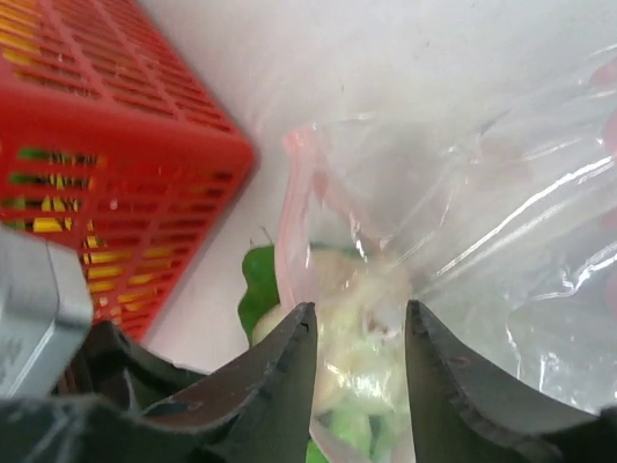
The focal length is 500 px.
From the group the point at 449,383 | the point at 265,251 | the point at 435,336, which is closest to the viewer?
the point at 449,383

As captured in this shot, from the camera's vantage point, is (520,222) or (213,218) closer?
(520,222)

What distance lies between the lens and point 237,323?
386 millimetres

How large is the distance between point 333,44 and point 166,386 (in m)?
0.23

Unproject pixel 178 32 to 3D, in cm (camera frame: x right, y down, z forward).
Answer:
(-10.4, -16.0, 42.0)

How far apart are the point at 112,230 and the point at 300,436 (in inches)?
9.42

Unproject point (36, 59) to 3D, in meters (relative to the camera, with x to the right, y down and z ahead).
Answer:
(-0.129, -0.082, 0.255)

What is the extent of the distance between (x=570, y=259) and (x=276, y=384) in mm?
195

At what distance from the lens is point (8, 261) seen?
141 mm

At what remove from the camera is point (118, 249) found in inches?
13.08

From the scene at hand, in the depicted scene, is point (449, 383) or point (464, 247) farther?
point (464, 247)

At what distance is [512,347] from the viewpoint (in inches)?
9.81

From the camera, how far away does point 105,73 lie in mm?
296

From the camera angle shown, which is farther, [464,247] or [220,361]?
[220,361]

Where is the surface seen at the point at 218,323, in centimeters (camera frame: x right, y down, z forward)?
(-7.1, 7.2, 40.0)

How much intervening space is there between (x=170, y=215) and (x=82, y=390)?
175 mm

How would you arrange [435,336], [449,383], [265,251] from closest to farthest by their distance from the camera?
[449,383]
[435,336]
[265,251]

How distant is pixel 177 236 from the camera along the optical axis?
366 millimetres

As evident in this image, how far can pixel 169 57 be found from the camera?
1.290 feet

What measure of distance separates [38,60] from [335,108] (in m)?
0.16

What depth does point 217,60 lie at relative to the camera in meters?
0.40

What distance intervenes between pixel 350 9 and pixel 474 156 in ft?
0.43

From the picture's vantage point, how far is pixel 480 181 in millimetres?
262
